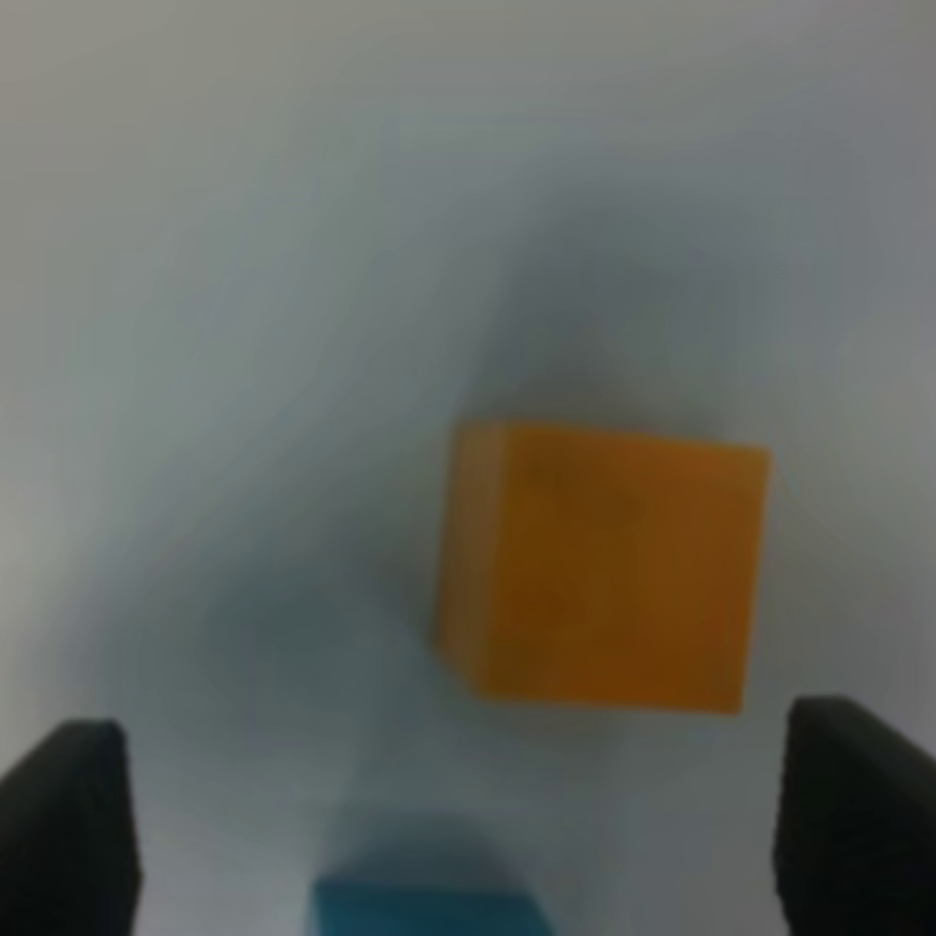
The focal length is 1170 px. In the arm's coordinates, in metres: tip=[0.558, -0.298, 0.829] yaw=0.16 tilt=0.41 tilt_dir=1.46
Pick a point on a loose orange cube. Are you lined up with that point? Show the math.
Loose orange cube: at (605, 566)
Going straight down, the gripper lands at: (368, 662)
Error right in the image ≈ 0.027 m
Error up in the image ≈ 0.019 m
Image right, in the arm's axes = (cos(yaw), sin(yaw)) = (cos(0.16), sin(0.16)) = (0.987, 0.159)
Image up, in the arm's axes = (-sin(yaw), cos(yaw)) = (-0.159, 0.987)
Move = error right * image right + error up * image up = 0.027 * (0.987, 0.159) + 0.019 * (-0.159, 0.987) = (0.024, 0.023) m
Target = tip + move = (0.558, -0.298) + (0.024, 0.023) = (0.582, -0.275) m
Distance to move = sqrt(0.024^2 + 0.023^2) = 0.033 m
Lined up (within 0.02 m)? 0.033 >= 0.02, so no
